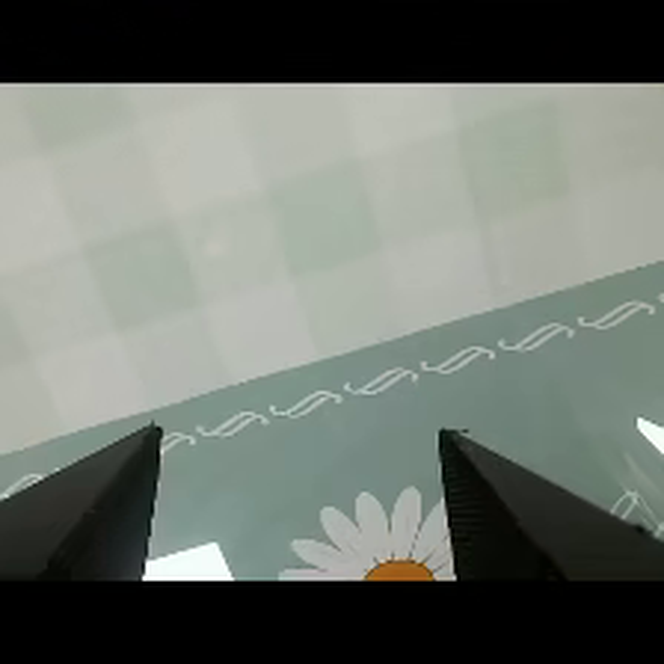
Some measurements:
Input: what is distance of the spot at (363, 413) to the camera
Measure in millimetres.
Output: around 321 millimetres
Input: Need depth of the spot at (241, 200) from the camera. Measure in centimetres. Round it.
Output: around 29 centimetres
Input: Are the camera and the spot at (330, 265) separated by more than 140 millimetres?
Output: yes
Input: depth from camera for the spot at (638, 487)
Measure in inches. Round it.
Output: around 13 inches
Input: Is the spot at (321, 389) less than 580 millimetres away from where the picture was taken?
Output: yes
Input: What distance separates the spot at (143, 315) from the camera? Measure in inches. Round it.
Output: around 12 inches
